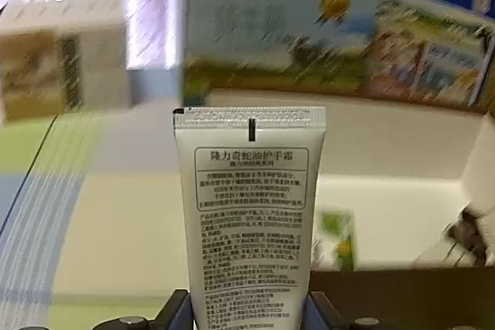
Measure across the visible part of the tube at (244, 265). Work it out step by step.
Physical size ≈ 3.6 cm
Edge pixels: (188, 265), (309, 265)
Apparent size = 309 - 188 = 121 px
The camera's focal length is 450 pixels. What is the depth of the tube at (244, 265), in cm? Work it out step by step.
Depth = focal length * physical size / apparent size = 450 * 3.6 / 121 = 13.4 cm
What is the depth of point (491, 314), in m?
0.336
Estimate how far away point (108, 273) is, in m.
0.399
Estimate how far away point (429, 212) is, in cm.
51.7
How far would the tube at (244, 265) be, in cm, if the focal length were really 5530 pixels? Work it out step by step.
Depth = focal length * physical size / apparent size = 5530 * 3.6 / 121 = 164.5 cm
